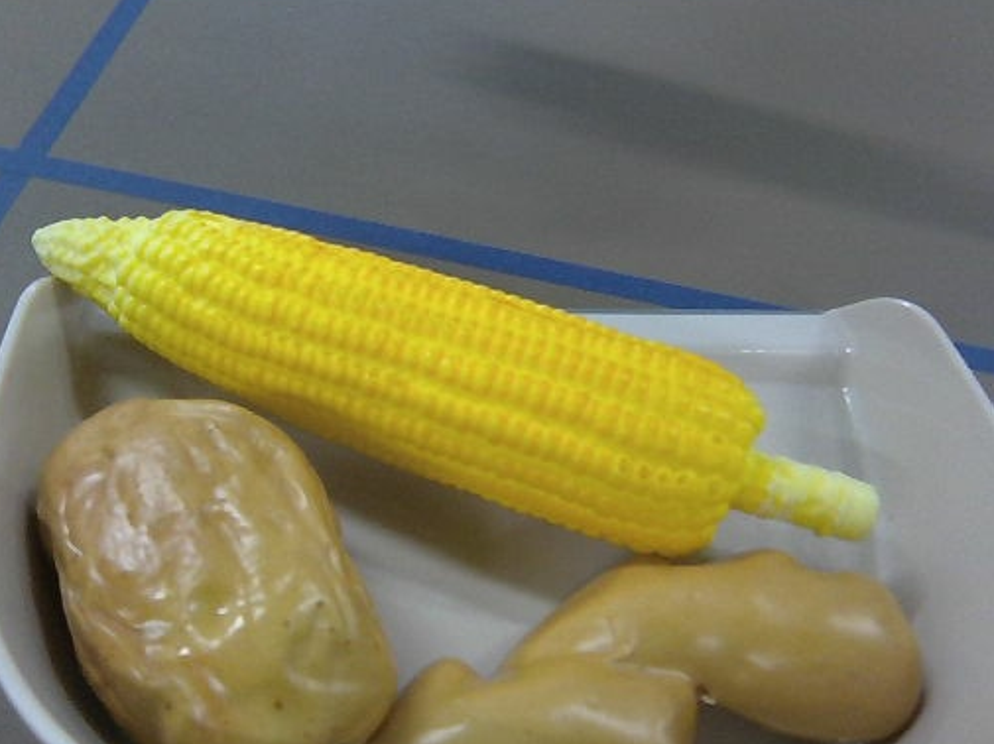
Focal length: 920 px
width of the corn? Roughly is fine. Say it as you would aloud.
forty-five millimetres
what length is the corn
Roughly is fine. Say it as you would aloud.
two hundred fourteen millimetres
